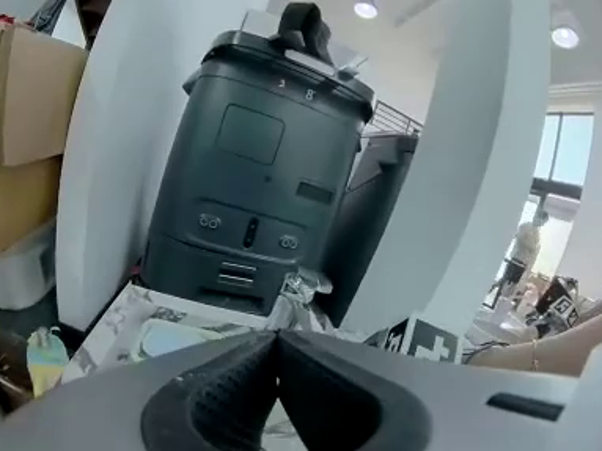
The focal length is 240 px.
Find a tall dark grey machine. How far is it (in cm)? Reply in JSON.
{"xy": [264, 178], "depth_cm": 61.6}
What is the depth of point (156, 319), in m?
0.295
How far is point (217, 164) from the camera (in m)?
0.588
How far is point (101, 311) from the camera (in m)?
0.666
